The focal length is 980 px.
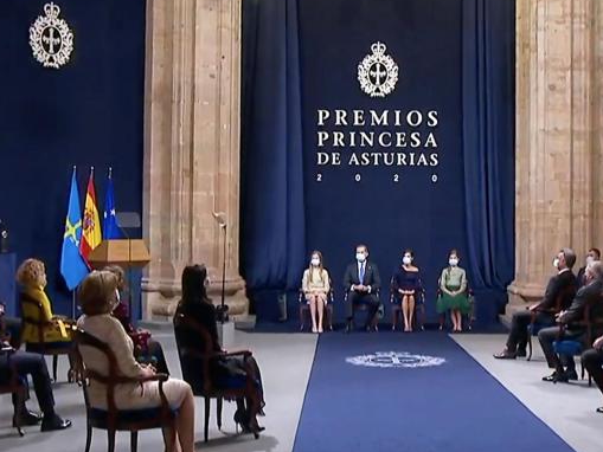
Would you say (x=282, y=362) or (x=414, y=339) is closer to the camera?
(x=282, y=362)

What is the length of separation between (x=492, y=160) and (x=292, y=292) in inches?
130

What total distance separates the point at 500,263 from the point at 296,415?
7211mm

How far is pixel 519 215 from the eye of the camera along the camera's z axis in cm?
1288

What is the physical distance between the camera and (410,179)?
13554mm

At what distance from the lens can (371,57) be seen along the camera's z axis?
13.6 meters

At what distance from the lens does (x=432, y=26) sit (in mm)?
13560

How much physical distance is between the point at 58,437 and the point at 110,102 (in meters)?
6.92

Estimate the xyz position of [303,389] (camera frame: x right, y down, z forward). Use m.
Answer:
(0.02, 1.31, 7.83)

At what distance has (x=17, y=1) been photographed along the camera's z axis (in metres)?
11.6

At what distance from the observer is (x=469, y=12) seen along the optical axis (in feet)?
43.9

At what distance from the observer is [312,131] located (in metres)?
13.5

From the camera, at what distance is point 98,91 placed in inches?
482

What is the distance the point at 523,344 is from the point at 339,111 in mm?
5149

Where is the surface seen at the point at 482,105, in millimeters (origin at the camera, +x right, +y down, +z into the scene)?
(2502, -1662, 13355)

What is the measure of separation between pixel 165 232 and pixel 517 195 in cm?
467

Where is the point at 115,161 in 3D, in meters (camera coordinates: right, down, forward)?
(-2.31, -0.80, 12.32)

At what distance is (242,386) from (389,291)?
7.71 m

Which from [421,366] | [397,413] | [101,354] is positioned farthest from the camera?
[421,366]

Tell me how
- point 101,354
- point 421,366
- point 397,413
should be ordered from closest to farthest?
point 101,354, point 397,413, point 421,366

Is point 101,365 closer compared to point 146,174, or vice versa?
point 101,365

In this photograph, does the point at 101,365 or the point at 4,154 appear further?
the point at 4,154

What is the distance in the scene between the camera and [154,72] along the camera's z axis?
486 inches
